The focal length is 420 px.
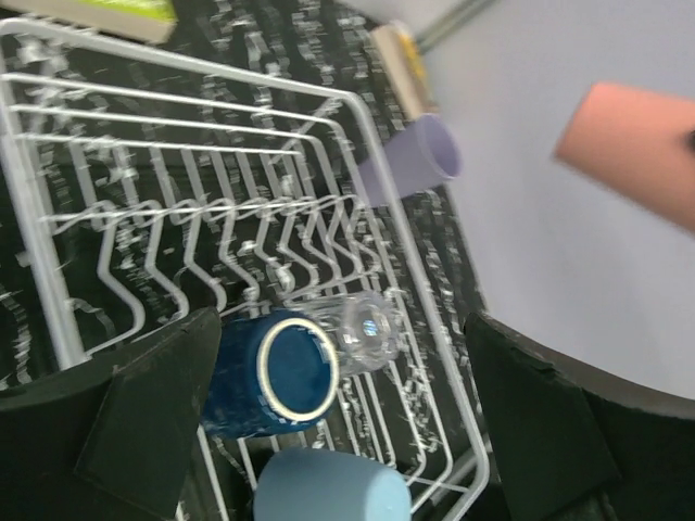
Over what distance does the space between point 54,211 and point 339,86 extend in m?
0.44

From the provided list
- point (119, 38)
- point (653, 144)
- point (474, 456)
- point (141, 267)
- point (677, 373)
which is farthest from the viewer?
point (677, 373)

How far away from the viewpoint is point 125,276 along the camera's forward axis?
1.096 feet

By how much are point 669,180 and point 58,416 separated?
1.085ft

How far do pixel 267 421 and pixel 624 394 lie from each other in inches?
9.16

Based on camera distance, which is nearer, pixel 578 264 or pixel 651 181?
pixel 651 181

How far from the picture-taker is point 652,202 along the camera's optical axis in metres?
0.28

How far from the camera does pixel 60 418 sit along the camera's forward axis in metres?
0.07

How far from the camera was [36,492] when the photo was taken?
64 millimetres

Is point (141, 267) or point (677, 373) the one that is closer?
point (141, 267)

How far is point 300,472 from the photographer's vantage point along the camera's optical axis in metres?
0.32

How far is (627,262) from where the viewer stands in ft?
2.20

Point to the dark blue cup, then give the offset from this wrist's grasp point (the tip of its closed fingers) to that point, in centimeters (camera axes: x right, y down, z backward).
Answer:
(272, 376), offset (-4.8, 5.3, -12.6)

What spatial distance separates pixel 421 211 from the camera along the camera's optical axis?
26.93 inches

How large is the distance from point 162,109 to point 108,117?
0.195 feet

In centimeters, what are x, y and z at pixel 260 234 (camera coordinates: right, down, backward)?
(-9.2, -3.1, -43.9)

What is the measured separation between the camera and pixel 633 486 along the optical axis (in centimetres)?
6.4

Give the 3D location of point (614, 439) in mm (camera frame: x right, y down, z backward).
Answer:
(42, 28, -67)
